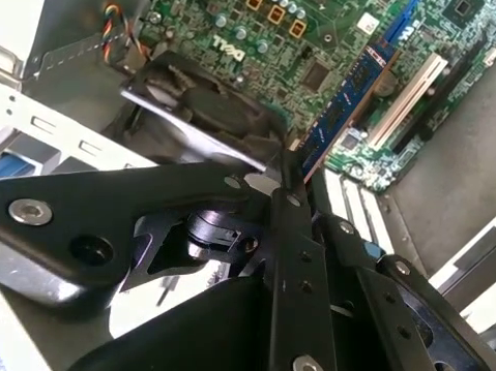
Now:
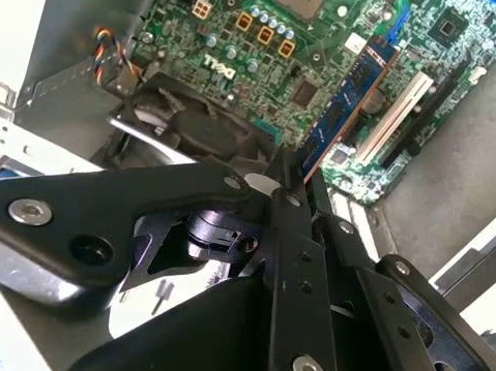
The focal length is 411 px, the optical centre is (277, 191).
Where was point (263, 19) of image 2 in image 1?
out of view
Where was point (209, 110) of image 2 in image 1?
[220, 89]
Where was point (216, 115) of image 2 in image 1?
[227, 94]
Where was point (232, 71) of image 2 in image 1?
[242, 53]
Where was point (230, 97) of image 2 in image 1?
[239, 80]
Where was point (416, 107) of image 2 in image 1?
[430, 90]
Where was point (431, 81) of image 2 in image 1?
[445, 62]
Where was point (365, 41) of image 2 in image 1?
[377, 22]
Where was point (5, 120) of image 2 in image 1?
[13, 89]
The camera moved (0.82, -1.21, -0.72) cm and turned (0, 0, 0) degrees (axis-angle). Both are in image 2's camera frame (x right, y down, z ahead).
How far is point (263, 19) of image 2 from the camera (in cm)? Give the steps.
Same point in image 1: out of view, so can't triangulate
Depth by eye ≈ 29.7 cm
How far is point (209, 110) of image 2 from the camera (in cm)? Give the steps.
Same point in image 1: (220, 89)
Lens distortion: small
Corrected for the turn = (220, 89) rotated by (0, 0, 0) degrees = (220, 89)
Disparity in y = 89 - 110 = -21 px
Pixels from centre = 89 - 191 = -102 px
Depth = (focal length × move down - pixels from centre × move ahead) / disparity = (411 × (-1.21) - (-102) × (-0.72)) / (-21) = (-497.31 - 73.44) / (-21) = -570.75 / (-21) = 27.2 cm
